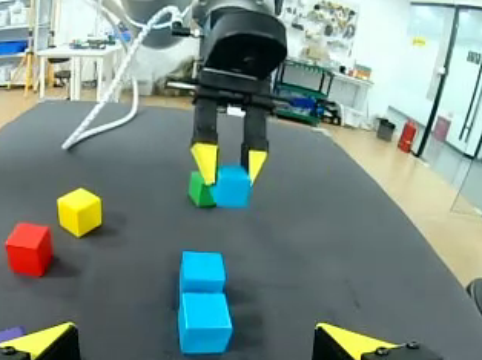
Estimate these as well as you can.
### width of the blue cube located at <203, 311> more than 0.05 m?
No.

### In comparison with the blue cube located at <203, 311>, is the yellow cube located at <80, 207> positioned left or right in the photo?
Left.

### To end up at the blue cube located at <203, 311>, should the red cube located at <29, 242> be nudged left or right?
Right.

